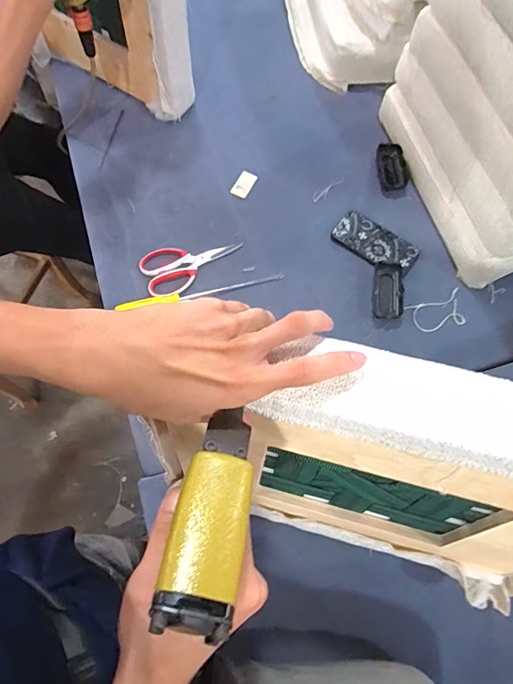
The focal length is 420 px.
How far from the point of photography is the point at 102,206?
0.831 meters

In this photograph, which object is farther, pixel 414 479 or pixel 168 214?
pixel 168 214

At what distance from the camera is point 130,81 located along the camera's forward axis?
0.924m

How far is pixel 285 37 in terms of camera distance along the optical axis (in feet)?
3.380

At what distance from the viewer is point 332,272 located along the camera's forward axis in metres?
0.815

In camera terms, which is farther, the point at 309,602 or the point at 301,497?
the point at 309,602

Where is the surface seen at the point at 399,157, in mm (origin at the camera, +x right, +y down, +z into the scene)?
(303, -391, 887)

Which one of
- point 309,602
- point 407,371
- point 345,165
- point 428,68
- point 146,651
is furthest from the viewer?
point 345,165

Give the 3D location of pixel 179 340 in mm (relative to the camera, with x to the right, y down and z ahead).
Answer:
(-49, -1, 267)

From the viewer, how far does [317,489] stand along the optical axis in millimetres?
509

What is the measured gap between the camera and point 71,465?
141.0cm

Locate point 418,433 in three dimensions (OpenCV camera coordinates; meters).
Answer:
(0.109, 0.061, 0.280)

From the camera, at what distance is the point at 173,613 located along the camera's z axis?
0.662 feet

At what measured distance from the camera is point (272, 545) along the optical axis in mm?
631

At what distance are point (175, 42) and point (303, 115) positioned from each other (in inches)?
11.59

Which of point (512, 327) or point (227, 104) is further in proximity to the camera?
point (227, 104)

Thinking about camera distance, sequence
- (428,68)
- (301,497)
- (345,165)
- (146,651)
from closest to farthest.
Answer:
1. (146,651)
2. (301,497)
3. (428,68)
4. (345,165)

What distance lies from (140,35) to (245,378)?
2.786 feet

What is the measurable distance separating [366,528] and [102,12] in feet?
3.404

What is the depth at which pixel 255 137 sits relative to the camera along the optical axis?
897mm

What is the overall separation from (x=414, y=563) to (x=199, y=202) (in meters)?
0.740

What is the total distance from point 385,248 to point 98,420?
3.661 ft

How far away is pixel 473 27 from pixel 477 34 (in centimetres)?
1.5
